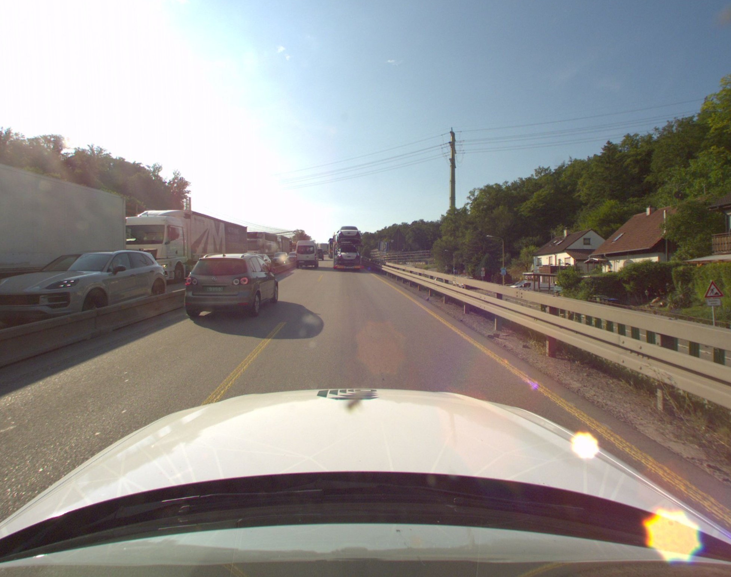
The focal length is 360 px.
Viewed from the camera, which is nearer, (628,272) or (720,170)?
(628,272)

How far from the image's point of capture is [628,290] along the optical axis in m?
28.6

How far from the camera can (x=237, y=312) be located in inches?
307

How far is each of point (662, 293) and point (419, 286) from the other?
23.5 metres

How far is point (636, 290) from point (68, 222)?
110ft

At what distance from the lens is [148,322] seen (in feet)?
26.5

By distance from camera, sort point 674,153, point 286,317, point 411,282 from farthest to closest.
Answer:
point 674,153 > point 411,282 > point 286,317

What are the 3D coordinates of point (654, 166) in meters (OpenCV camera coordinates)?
(52.88, -22.41, 68.94)

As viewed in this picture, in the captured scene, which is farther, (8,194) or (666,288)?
(666,288)

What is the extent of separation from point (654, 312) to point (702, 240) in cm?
3165

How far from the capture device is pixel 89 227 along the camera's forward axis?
12054 mm

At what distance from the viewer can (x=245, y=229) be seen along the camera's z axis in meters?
32.6

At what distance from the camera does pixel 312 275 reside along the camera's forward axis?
2489 cm

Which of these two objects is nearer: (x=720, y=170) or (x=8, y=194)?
(x=8, y=194)

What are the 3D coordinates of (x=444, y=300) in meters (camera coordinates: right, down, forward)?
(2.48, 0.34, 11.95)

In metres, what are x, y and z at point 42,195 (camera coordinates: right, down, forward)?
(-9.68, -2.72, 10.01)

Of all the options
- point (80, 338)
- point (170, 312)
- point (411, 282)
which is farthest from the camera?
point (411, 282)

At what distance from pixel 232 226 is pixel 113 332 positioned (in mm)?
22964

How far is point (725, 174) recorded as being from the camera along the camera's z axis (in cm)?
3851

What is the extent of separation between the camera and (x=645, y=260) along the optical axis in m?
28.7

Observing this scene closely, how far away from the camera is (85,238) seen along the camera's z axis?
11.9 m

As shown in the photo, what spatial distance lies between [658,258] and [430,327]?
34.6 m

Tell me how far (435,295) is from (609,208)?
190ft
